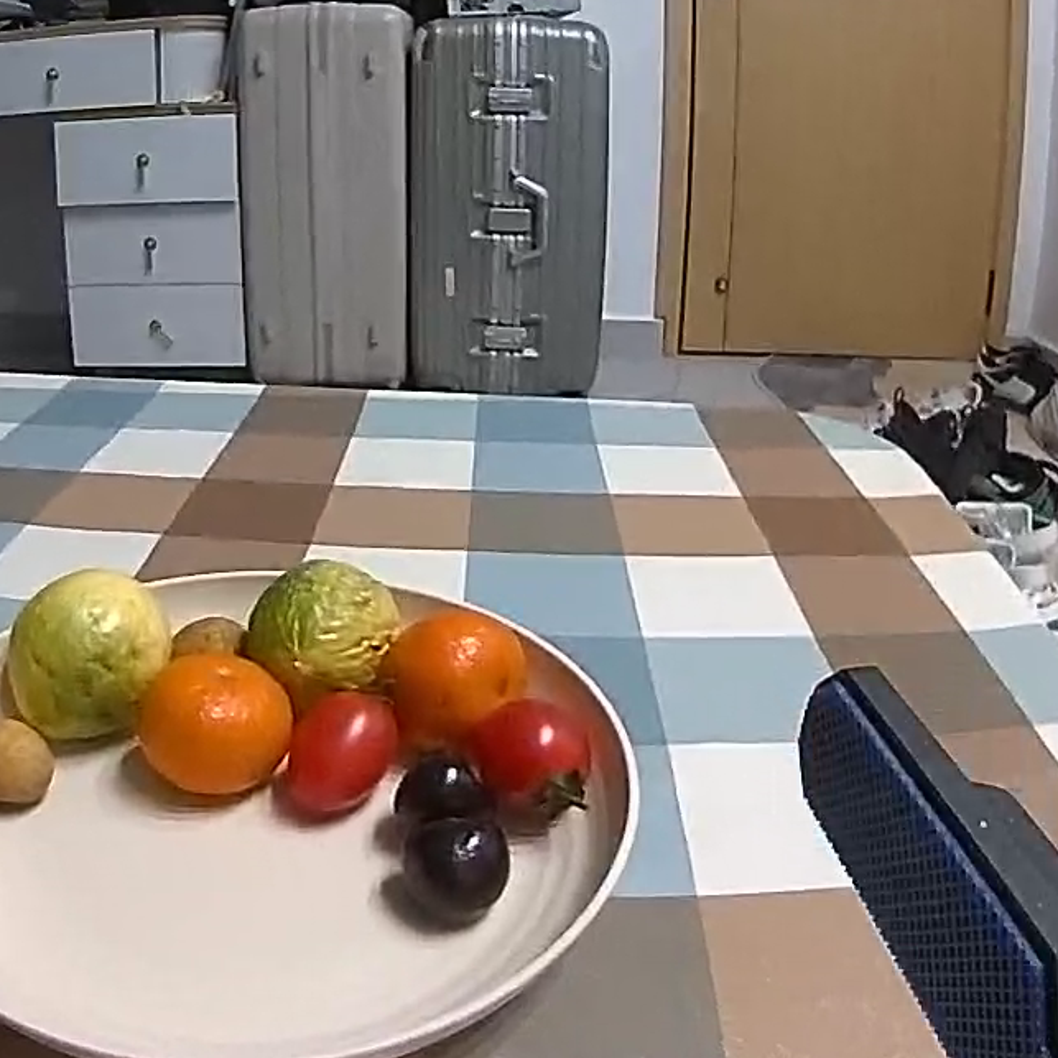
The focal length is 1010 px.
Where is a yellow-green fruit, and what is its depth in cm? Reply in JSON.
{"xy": [89, 654], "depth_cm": 26.7}
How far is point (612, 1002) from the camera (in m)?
0.196
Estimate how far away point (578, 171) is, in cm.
173.1
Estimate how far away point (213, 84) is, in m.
1.783
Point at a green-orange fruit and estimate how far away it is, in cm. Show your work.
Location: (324, 632)
Edges: (274, 579), (380, 685)
Size in the image = sqrt((380 - 274)^2 + (685 - 579)^2) = 150 px
True size ≈ 4.3 cm
Distance from the camera = focal length * true size / size in the image = 1010 * 4.3 / 150 = 29.0 cm
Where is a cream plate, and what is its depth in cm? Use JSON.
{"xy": [242, 974], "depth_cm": 20.3}
